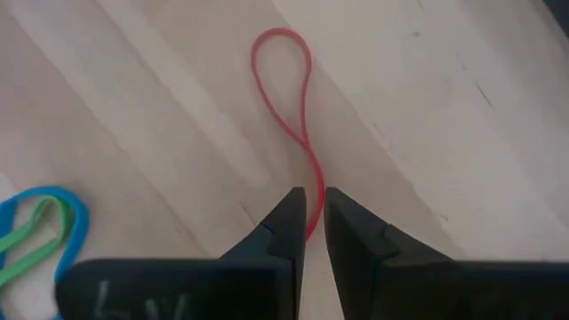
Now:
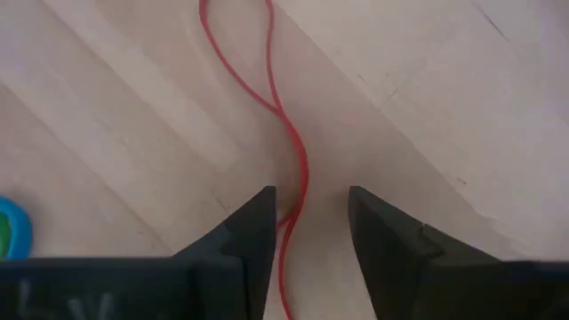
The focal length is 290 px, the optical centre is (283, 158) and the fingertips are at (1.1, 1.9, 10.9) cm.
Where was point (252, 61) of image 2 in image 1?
[288, 101]
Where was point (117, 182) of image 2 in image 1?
[164, 187]
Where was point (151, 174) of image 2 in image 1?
[193, 183]
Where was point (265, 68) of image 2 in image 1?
[299, 108]
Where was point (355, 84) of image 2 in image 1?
[369, 129]
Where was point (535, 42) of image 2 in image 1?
[514, 110]
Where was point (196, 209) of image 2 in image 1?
[227, 214]
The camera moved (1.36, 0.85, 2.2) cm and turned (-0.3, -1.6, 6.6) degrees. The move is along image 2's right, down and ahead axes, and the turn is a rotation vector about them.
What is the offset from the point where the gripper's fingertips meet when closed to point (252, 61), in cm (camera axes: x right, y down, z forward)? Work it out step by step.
Same point in image 1: (288, 101)
Lens distortion: small
Corrected for the turn = (288, 101) rotated by (0.3, 1.6, -6.6) degrees = (289, 99)
Disparity in y = 99 - 61 = 38 px
Pixels from centre = 99 - 158 = -59 px
Depth = (focal length * move down - pixels from centre * move ahead) / disparity = (290 * 0.85 - (-59) * 2.2) / 38 = (246.5 - (-129.8)) / 38 = 376.3 / 38 = 9.9 cm
Right of the camera = (x - centre x) * depth / focal length = (252 - 283) * 9.9 / 290 = -1.1 cm
Down from the camera = (y - centre y) * depth / focal length = (61 - 158) * 9.9 / 290 = -3.3 cm
Offset = (right, down, depth) - fingertips = (-1.1, -3.3, 9.9) - (1.1, 1.9, 10.9) = (-2.2, -5.2, -1.0) cm
Between the fingers? no
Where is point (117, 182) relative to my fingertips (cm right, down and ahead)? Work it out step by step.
Same point in image 1: (164, 187)
Lens distortion: small
Corrected for the turn = (164, 187) rotated by (0.3, 1.6, -6.6) degrees = (177, 198)
Disparity in x = 177 - 117 = 60 px
Pixels from centre = 177 - 283 = -106 px
Depth = (focal length * move right - pixels from centre * move ahead) / disparity = (290 * 1.36 - (-106) * 2.2) / 60 = (394.4 - (-233.2)) / 60 = 627.6 / 60 = 10.5 cm
Right of the camera = (x - centre x) * depth / focal length = (117 - 283) * 10.5 / 290 = -6.0 cm
Down from the camera = (y - centre y) * depth / focal length = (182 - 158) * 10.5 / 290 = 0.9 cm
Offset = (right, down, depth) - fingertips = (-6.0, 0.9, 10.5) - (1.1, 1.9, 10.9) = (-7.1, -1.0, -0.4) cm
Between the fingers? no
